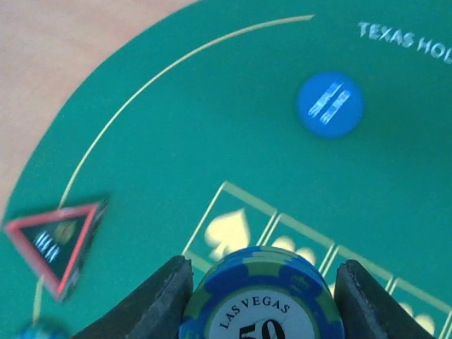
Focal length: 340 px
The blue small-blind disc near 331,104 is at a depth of 24cm.
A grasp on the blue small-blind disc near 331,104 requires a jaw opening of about 5cm.
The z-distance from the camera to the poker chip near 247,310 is 8cm.
